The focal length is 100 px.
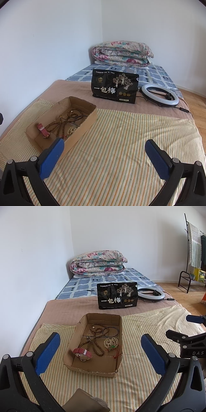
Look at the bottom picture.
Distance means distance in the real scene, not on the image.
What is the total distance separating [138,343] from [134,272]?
4.026ft

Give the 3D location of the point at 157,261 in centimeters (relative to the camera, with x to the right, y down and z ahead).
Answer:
(110.1, -94.1, 157.7)

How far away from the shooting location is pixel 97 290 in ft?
1.749

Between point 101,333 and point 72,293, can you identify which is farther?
point 72,293

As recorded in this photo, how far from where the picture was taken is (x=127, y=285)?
0.528m

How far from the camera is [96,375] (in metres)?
0.262

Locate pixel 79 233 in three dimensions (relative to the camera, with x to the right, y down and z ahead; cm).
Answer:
(-39.3, -126.3, 124.7)

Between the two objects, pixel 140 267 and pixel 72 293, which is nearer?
pixel 72 293

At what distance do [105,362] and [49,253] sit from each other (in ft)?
2.882

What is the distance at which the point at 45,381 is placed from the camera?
0.227 metres

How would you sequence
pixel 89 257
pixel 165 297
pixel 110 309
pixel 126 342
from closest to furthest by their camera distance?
1. pixel 126 342
2. pixel 110 309
3. pixel 165 297
4. pixel 89 257

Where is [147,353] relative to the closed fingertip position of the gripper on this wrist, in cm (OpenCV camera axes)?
(5.3, 1.7, -4.3)

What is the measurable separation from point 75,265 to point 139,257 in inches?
46.48

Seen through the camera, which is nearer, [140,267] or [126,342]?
[126,342]

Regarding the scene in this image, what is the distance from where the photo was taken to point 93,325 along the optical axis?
1.506 ft

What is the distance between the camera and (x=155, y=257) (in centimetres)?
152.8

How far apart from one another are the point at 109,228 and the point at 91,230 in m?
0.311

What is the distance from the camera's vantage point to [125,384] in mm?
229

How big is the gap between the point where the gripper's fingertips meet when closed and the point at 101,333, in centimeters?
29.0

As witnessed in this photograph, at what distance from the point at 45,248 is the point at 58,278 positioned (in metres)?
0.350

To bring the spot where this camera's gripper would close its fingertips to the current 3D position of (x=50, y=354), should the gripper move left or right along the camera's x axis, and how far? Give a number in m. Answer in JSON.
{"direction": "left", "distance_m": 0.049}

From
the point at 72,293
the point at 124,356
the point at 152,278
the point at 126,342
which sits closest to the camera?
the point at 124,356

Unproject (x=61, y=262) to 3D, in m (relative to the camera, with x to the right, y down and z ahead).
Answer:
(-0.461, -0.521, 0.942)

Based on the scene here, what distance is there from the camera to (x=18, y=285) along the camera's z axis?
1.154 feet

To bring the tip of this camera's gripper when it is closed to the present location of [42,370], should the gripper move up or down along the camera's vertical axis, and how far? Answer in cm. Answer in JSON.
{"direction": "down", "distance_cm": 2.5}

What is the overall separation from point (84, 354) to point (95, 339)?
0.116 meters

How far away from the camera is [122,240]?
1.369 metres
